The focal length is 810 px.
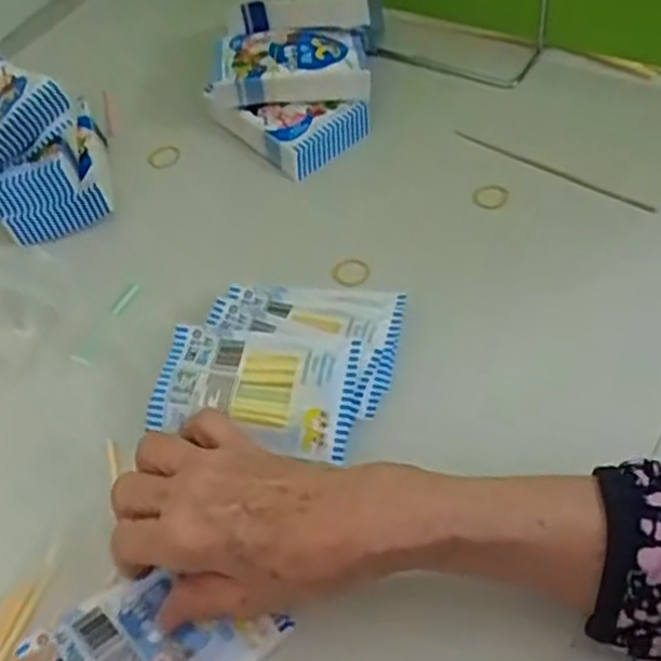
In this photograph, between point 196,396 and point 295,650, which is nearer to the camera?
point 295,650

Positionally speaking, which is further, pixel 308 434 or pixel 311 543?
pixel 308 434

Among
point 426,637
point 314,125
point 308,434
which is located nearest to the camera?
point 426,637

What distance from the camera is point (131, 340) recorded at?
1.539ft

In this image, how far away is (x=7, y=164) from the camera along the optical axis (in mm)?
508

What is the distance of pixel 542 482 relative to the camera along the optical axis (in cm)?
34.0

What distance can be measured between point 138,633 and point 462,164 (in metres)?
0.350

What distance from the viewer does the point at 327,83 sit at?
1.761 ft

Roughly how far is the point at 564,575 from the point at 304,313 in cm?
20.0

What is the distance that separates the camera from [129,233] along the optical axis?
1.804 ft

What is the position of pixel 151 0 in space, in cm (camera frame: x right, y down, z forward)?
(-17.0, -31.3, 77.0)

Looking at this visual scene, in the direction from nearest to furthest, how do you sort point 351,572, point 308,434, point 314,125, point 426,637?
point 351,572 < point 426,637 < point 308,434 < point 314,125

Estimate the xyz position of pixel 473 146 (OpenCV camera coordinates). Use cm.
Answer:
(9.5, -12.2, 53.6)

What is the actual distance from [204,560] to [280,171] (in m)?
0.301

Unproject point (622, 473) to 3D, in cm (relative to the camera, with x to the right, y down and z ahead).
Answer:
(12.2, 6.0, 33.6)

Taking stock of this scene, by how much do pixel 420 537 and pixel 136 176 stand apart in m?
0.358

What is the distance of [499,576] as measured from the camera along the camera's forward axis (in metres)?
0.330

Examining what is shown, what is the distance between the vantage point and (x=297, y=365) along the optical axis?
1.376ft

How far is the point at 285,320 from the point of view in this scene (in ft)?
1.472

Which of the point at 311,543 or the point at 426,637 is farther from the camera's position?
the point at 426,637

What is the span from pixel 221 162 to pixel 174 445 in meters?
0.259

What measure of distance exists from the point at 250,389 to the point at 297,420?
0.032 meters

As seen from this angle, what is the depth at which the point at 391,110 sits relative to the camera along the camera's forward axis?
1.824ft
